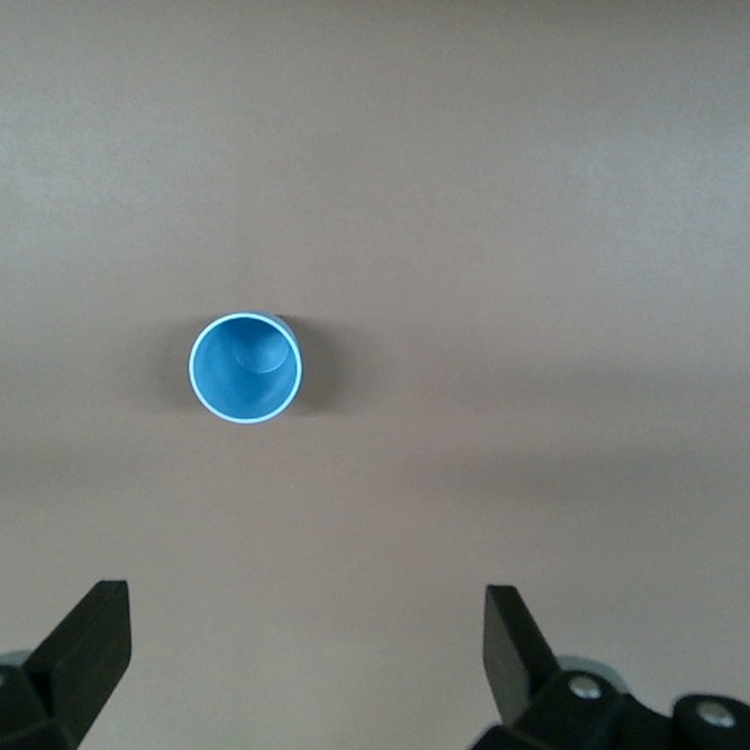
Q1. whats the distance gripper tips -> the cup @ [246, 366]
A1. 381 millimetres

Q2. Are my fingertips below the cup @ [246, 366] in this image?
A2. yes

